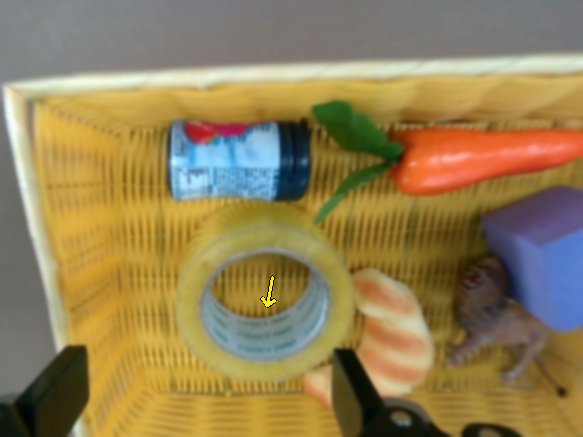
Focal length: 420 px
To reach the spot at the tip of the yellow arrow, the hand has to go right.
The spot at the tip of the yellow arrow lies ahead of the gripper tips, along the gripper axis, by 15.0 cm.
